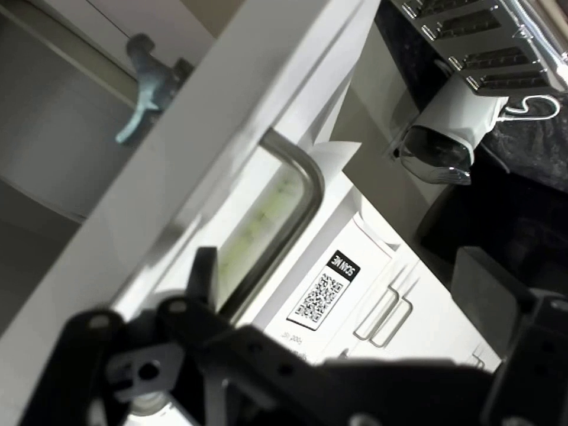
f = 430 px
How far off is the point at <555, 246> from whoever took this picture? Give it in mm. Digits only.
1434
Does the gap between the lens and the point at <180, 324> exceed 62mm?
yes
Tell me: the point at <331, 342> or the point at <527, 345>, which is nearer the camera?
point at <527, 345>
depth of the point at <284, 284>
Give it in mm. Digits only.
576
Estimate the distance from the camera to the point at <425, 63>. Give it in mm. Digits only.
1106
